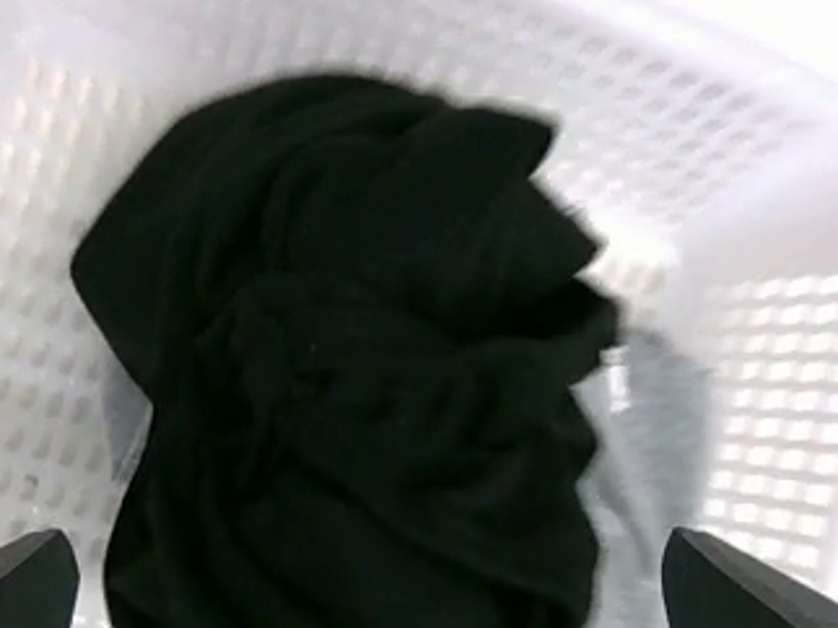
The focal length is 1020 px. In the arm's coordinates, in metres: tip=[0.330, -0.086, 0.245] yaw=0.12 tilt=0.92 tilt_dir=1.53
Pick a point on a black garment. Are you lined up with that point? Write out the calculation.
Black garment: at (348, 445)
Where the gripper would land, going straight down: (296, 516)
Offset right in the picture ≈ 0.011 m
Offset up in the picture ≈ 0.016 m
Picture right, in the arm's axes = (cos(yaw), sin(yaw)) = (cos(0.12), sin(0.12)) = (0.993, 0.120)
Picture up, in the arm's axes = (-sin(yaw), cos(yaw)) = (-0.120, 0.993)
Move = offset right · picture right + offset up · picture up = 0.011 · (0.993, 0.120) + 0.016 · (-0.120, 0.993) = (0.009, 0.017) m
Goal = tip + move = (0.330, -0.086) + (0.009, 0.017) = (0.339, -0.069) m
Length of the move = √(0.009² + 0.017²) = 0.019 m
Lined up (within 0.02 m)? 0.019 < 0.02, so yes
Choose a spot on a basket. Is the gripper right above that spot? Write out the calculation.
Basket: at (787, 315)
Where the gripper would land, going straight down: (296, 516)
Offset right in the picture ≈ 0.187 m
Offset up in the picture ≈ 0.064 m
Picture right, in the arm's axes = (cos(yaw), sin(yaw)) = (cos(0.12), sin(0.12)) = (0.993, 0.120)
Picture up, in the arm's axes = (-sin(yaw), cos(yaw)) = (-0.120, 0.993)
Move = offset right · picture right + offset up · picture up = 0.187 · (0.993, 0.120) + 0.064 · (-0.120, 0.993) = (0.178, 0.086) m
Goal = tip + move = (0.330, -0.086) + (0.178, 0.086) = (0.508, 0.000) m
Length of the move = √(0.178² + 0.086²) = 0.198 m
Lined up (within 0.02 m)? 0.198 ≥ 0.02, so no
